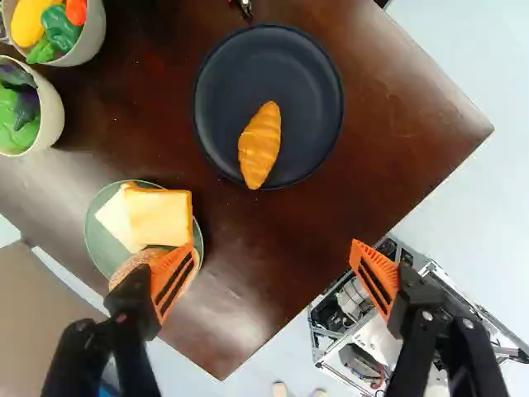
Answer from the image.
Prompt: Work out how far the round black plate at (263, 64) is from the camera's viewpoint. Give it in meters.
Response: 0.322

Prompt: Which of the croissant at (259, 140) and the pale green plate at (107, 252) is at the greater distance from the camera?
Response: pale green plate

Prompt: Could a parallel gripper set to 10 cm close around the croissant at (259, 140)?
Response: yes

